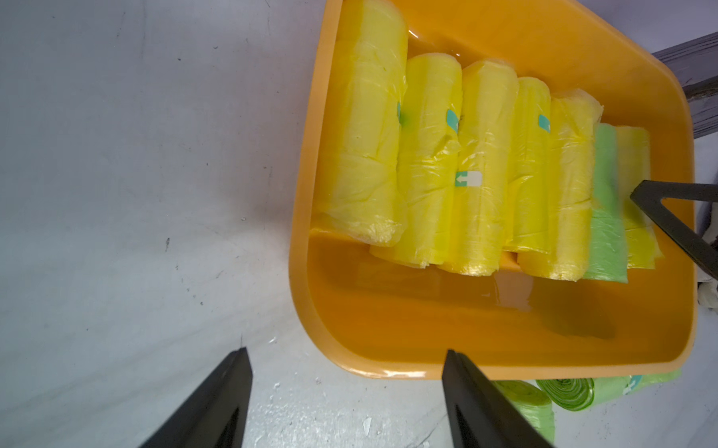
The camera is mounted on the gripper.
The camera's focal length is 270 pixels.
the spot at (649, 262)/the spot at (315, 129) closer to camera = spot at (315, 129)
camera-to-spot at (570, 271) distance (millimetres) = 214
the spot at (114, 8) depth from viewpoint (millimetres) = 152
